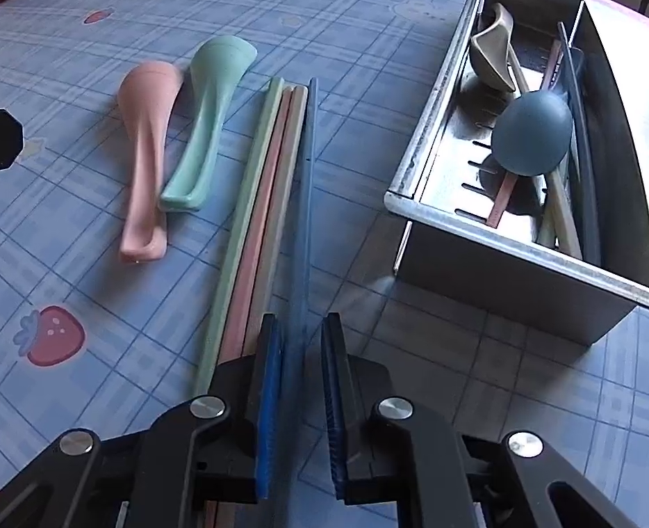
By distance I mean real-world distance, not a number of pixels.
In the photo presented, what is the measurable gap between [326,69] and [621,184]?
167mm

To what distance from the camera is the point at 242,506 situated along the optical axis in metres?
0.105

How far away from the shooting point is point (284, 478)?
11.1cm

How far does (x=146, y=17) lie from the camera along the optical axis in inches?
10.66

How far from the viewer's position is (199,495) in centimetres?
6.3

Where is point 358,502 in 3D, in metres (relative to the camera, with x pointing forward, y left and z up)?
(0.071, -0.007, -0.044)

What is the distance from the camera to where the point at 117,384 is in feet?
0.402

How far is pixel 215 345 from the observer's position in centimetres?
12.9

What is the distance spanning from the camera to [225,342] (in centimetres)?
12.9

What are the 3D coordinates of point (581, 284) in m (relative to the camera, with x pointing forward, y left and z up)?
(0.105, -0.072, -0.008)

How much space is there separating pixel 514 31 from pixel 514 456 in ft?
1.031

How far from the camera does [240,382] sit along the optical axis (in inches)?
3.59

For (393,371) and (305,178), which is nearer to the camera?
(393,371)

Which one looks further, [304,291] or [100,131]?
[100,131]

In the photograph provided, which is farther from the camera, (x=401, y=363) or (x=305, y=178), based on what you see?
(x=305, y=178)

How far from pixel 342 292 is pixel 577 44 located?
27.6cm

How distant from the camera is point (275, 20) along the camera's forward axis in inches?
10.27

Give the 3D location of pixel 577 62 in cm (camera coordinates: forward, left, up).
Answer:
(21.7, -16.5, 12.3)

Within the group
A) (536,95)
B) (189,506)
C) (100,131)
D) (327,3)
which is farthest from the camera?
(327,3)

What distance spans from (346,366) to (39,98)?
247mm

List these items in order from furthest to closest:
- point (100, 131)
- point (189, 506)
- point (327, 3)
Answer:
point (327, 3), point (100, 131), point (189, 506)

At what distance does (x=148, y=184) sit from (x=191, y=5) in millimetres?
210

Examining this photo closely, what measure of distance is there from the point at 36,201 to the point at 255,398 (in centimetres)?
15.2
